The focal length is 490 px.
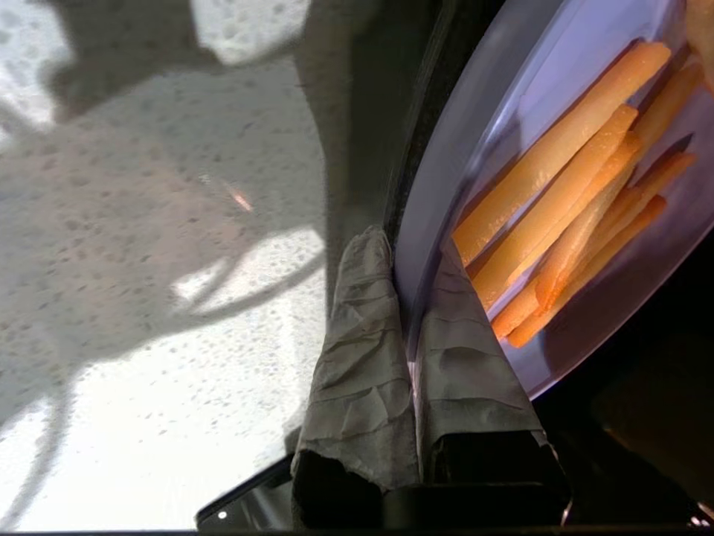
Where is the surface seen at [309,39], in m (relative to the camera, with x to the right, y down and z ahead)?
(-0.016, -0.076, 0.163)

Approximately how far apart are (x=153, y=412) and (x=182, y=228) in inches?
3.73

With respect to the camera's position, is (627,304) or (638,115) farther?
(627,304)

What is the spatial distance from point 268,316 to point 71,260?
9.3cm

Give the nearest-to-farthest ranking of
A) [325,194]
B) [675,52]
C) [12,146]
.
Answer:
[12,146] → [675,52] → [325,194]

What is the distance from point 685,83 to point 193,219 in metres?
0.179

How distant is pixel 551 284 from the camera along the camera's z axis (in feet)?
0.619

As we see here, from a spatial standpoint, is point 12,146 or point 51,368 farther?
point 51,368

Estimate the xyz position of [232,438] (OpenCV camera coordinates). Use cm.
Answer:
(-7.0, 9.5, 26.8)

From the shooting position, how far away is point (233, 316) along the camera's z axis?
0.215 meters

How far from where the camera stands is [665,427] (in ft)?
0.822

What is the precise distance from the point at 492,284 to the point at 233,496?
22.7cm

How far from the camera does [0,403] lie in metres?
0.166

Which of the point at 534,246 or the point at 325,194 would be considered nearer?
the point at 534,246

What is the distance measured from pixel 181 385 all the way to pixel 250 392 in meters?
0.045

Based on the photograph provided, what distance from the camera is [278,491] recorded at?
1.018ft

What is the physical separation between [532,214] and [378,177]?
0.264 feet

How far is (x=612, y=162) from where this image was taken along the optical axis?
170 mm

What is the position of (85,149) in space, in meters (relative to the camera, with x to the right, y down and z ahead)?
(-0.078, -0.034, 0.139)

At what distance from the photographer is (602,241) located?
19.8 centimetres

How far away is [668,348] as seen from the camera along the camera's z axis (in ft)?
0.923

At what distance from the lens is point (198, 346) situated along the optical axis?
212mm

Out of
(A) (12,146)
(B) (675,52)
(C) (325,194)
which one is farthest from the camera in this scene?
(C) (325,194)
